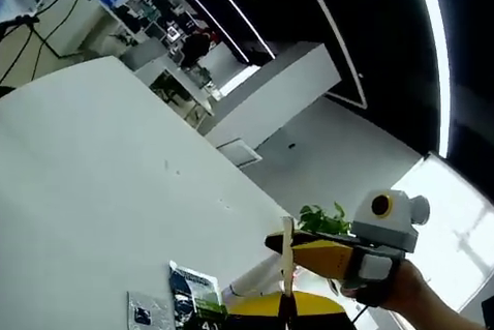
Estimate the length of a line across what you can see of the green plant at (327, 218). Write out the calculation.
Actual size ≈ 25.1 cm
Endpoints: (300, 218), (343, 218)
Size in pixels = 343 - 300 = 43 px
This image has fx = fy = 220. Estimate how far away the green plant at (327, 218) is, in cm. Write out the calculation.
Depth = focal length × actual size / size in pixels = 220 × 25.1 / 43 = 128.4 cm
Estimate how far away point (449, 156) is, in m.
2.167
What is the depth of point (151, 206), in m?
0.389
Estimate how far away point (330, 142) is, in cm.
346.5
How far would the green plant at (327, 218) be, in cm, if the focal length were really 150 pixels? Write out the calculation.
Depth = focal length × actual size / size in pixels = 150 × 25.1 / 43 = 87.6 cm
